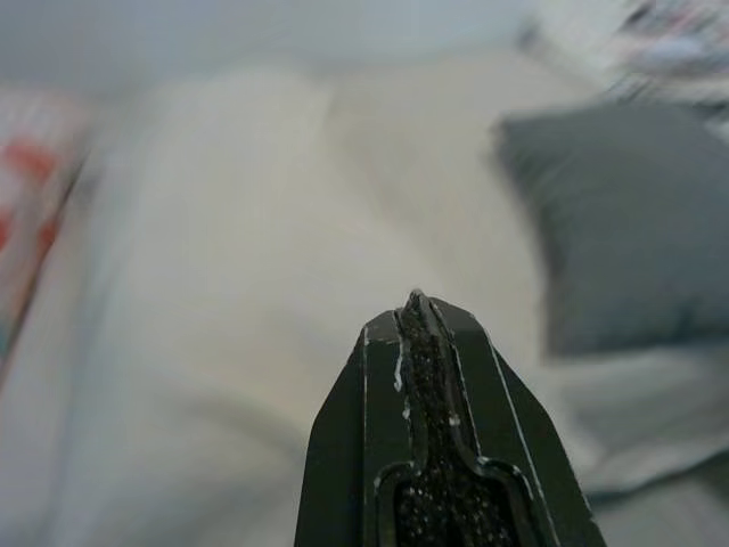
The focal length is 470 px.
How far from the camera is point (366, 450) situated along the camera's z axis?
6.2 cm

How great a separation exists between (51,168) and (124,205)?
363 millimetres

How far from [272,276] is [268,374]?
0.263ft

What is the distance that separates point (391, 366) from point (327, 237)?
337mm

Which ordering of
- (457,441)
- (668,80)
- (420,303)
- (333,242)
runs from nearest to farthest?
1. (457,441)
2. (420,303)
3. (333,242)
4. (668,80)

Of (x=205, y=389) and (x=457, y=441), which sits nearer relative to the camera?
(x=457, y=441)

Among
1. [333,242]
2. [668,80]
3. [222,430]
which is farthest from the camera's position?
[668,80]

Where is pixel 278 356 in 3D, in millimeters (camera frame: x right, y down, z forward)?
(-68, 59, 343)

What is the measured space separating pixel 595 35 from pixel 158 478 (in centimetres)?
108.8

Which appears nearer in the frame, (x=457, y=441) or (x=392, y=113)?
(x=457, y=441)

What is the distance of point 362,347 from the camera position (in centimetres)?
8.1

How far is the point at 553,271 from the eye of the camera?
547 mm

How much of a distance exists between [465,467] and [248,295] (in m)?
0.319

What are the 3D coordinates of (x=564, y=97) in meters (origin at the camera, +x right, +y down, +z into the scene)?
(0.351, -0.325, 0.848)

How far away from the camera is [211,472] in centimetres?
32.2

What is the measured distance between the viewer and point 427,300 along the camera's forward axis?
0.093m

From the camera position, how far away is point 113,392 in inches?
13.08

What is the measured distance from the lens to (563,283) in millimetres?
490

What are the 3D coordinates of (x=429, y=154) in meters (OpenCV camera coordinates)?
(0.098, -0.205, 0.789)

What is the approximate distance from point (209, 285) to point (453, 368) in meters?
0.323

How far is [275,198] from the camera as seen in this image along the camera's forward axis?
1.406 ft

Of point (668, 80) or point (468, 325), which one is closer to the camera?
point (468, 325)

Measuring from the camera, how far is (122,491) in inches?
12.26
